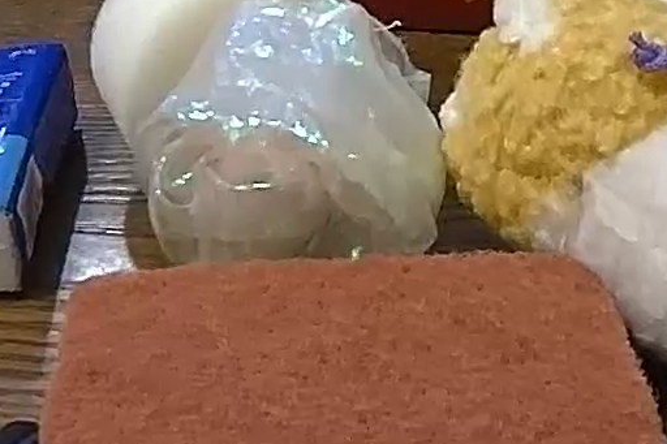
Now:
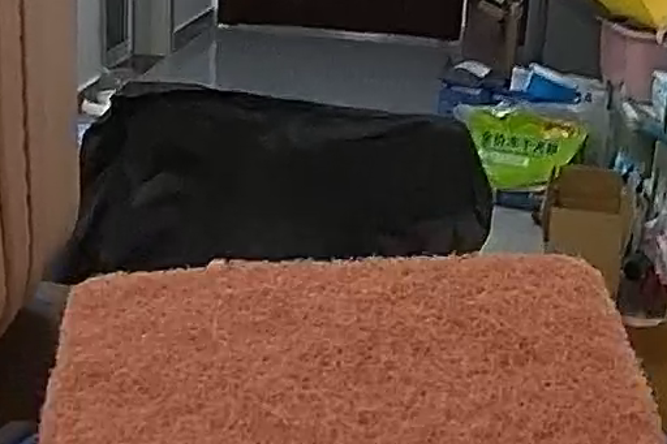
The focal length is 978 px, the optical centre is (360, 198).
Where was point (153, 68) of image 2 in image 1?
out of view
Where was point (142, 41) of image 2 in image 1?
out of view
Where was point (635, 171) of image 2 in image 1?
out of view
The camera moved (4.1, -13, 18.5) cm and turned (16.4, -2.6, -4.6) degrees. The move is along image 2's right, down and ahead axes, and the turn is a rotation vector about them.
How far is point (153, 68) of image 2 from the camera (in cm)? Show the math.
Same point in image 1: out of view, so can't triangulate
Depth by eye: about 387.9 cm
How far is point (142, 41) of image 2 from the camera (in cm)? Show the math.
Same point in image 1: out of view, so can't triangulate
Depth by eye: about 389.9 cm
